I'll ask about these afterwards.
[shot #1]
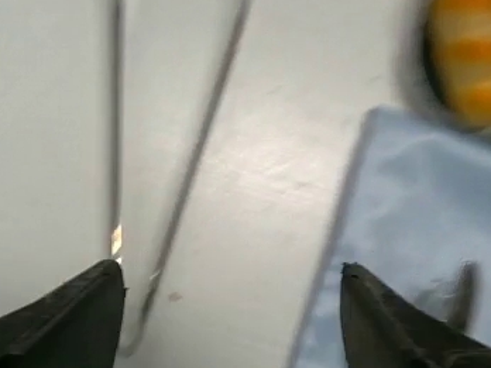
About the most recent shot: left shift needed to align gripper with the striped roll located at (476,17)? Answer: No
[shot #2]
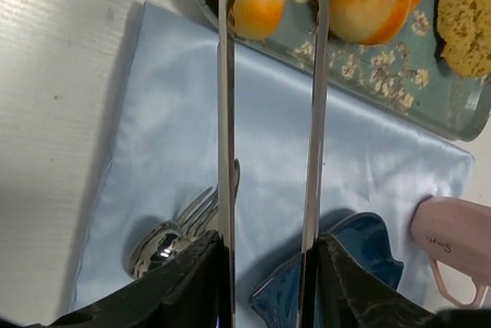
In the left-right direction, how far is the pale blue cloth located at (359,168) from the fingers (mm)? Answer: Right: 75 mm
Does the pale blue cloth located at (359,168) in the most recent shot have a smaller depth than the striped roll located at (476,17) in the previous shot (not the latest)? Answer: No
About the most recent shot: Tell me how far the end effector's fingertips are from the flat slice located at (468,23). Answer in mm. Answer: About 376 mm
